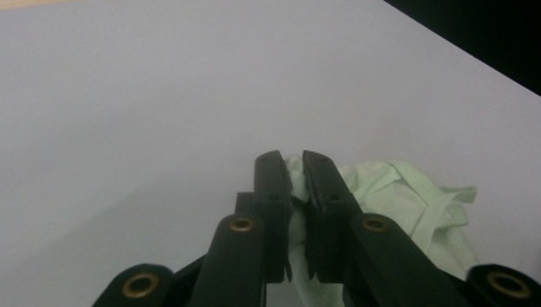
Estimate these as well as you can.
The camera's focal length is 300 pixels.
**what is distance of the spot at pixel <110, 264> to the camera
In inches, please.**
5.0

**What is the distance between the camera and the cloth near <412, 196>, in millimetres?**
142

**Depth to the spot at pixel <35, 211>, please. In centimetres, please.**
13.3

